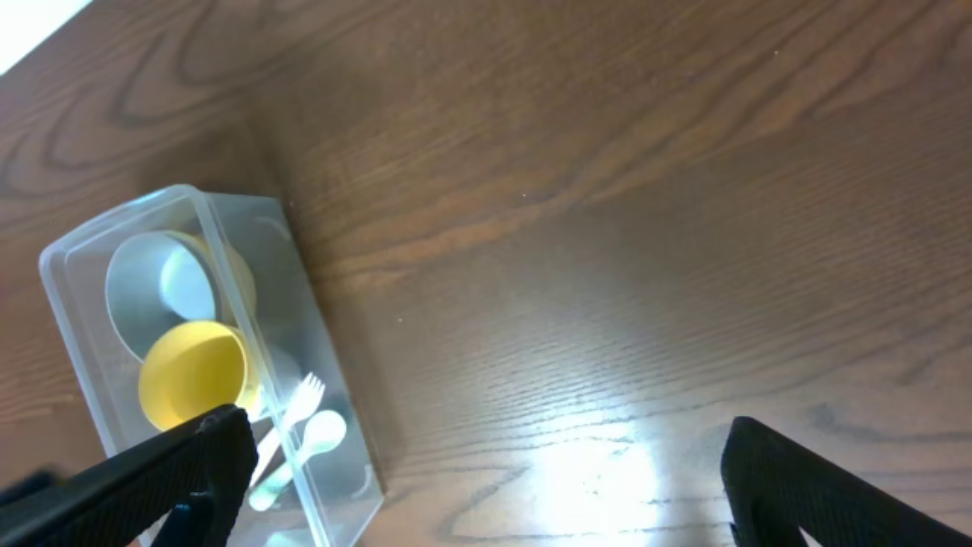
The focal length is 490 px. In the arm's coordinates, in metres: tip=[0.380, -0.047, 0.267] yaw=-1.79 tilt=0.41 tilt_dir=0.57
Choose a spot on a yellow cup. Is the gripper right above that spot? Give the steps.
Yellow cup: pixel (198, 377)
Spot straight below the gripper: (596, 268)
Error right in the picture ≈ -0.275 m
Error up in the picture ≈ -0.081 m
Picture right, in the arm's axes = (cos(yaw), sin(yaw)) = (cos(-1.79), sin(-1.79)) = (-0.217, -0.976)
Picture up, in the arm's axes = (-sin(yaw), cos(yaw)) = (0.976, -0.217)
Move = error right × picture right + error up × picture up = -0.275 × (-0.217, -0.976) + (-0.081) × (0.976, -0.217) = (-0.019, 0.286) m
Goal = tip + move = (0.380, -0.047) + (-0.019, 0.286) = (0.361, 0.239) m
Distance to move = √((-0.019)² + 0.286²) = 0.287 m
Lined up (within 0.02 m)? 0.287 ≥ 0.02, so no
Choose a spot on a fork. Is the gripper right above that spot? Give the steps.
Fork: pixel (309, 394)
Spot straight below the gripper: (596, 268)
Error right in the picture ≈ -0.214 m
Error up in the picture ≈ -0.104 m
Picture right, in the arm's axes = (cos(yaw), sin(yaw)) = (cos(-1.79), sin(-1.79)) = (-0.217, -0.976)
Picture up, in the arm's axes = (-sin(yaw), cos(yaw)) = (0.976, -0.217)
Move = error right × picture right + error up × picture up = -0.214 × (-0.217, -0.976) + (-0.104) × (0.976, -0.217) = (-0.055, 0.231) m
Goal = tip + move = (0.380, -0.047) + (-0.055, 0.231) = (0.325, 0.184) m
Distance to move = √((-0.055)² + 0.231²) = 0.237 m
Lined up (within 0.02 m)? 0.237 ≥ 0.02, so no
